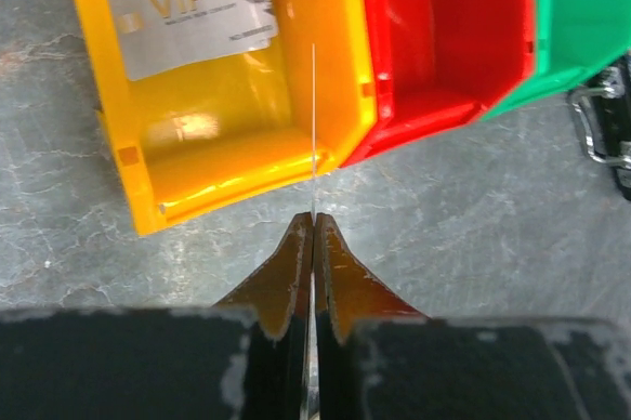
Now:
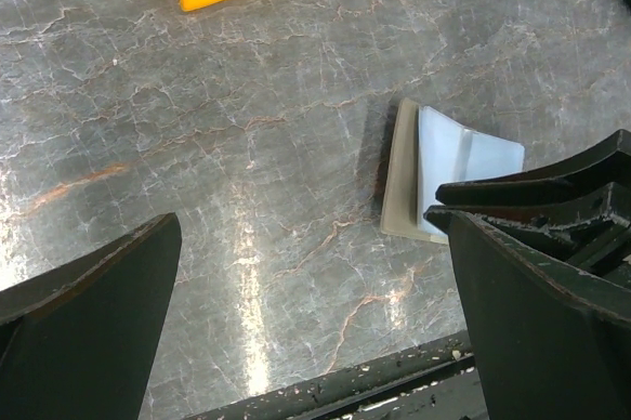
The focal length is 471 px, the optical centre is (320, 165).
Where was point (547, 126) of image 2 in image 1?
[497, 288]
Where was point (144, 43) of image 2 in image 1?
[86, 242]
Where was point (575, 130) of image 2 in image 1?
[523, 289]
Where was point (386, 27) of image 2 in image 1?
[364, 206]
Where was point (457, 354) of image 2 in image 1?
out of view
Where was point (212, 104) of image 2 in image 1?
[155, 299]
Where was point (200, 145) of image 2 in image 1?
hidden
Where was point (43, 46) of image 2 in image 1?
out of view
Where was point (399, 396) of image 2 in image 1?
out of view
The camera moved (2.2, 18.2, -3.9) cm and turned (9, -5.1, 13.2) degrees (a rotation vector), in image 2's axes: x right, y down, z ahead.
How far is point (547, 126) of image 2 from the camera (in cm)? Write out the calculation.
Match in image 1: (497, 288)
Lens distortion: small
Corrected for the turn = (497, 288) rotated by (-9, 5.1, -13.2) degrees = (592, 324)
Disparity in y = 324 − 126 = 198 px
Pixels from centre = 324 − 165 = 159 px
Depth = (focal length × move down − pixels from centre × move ahead) / disparity = (471 × 18.2 − 159 × (-3.9)) / 198 = (8572.2 − (-620.1)) / 198 = 9192.3 / 198 = 46.4 cm
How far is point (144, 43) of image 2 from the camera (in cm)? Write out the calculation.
Match in image 1: (86, 242)
Lens distortion: small
Corrected for the turn = (86, 242) rotated by (-9, 5.1, -13.2) degrees = (158, 364)
Disparity in y = 364 − 43 = 321 px
Pixels from centre = 364 − 165 = 199 px
Depth = (focal length × move down − pixels from centre × move ahead) / disparity = (471 × 18.2 − 199 × (-3.9)) / 321 = (8572.2 − (-776.1)) / 321 = 9348.3 / 321 = 29.1 cm
